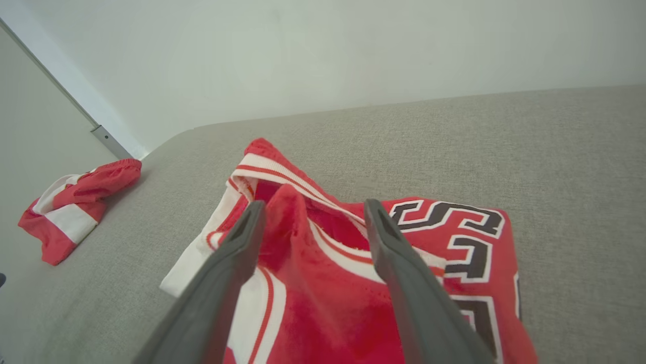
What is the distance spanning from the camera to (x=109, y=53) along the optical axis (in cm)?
71.1

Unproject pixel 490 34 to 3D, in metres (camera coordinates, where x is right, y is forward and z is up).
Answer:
(0.255, 0.362, 0.250)

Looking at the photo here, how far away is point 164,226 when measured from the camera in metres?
0.293

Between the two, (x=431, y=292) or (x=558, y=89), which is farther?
(x=558, y=89)

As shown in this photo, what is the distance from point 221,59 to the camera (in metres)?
0.582

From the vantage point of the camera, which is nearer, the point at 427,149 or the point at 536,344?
the point at 536,344

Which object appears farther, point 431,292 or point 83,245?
point 83,245

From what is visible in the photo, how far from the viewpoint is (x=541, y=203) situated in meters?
0.163

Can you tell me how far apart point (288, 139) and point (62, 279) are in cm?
35.9

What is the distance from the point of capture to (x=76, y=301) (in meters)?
0.270

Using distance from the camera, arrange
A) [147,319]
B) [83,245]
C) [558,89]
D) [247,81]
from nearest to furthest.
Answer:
[147,319] < [558,89] < [83,245] < [247,81]

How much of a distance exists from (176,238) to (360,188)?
0.205m

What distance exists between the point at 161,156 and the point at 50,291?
277 mm

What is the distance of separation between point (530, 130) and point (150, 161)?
598 mm

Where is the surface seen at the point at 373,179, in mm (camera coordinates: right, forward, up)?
(48, 231, 19)

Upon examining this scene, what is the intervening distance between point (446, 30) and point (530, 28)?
11.4 cm

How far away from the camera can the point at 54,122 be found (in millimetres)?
800

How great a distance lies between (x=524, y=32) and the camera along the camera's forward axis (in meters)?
0.343

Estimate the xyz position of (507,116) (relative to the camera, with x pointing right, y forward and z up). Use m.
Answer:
(0.185, 0.242, 0.083)

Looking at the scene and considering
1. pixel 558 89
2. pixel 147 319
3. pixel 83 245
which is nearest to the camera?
pixel 147 319

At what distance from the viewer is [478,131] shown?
0.237 m

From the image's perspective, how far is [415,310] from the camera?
0.212 feet

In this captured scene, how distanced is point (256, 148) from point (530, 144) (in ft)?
0.738
